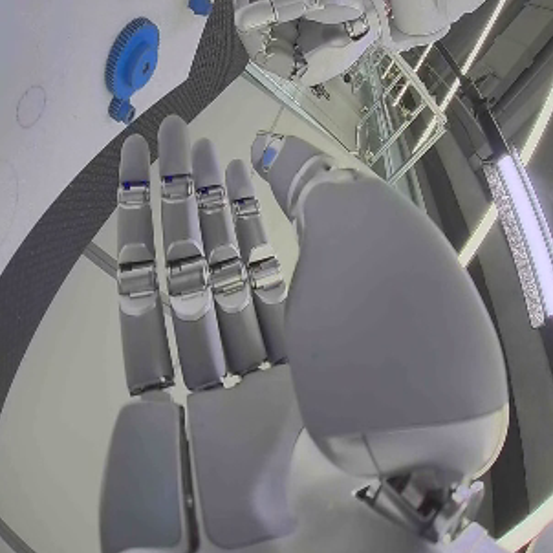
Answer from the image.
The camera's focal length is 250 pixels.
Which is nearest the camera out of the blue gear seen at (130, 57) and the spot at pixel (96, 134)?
blue gear seen at (130, 57)
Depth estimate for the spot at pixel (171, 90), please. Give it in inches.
11.5
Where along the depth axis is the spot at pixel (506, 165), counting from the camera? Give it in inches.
17.3
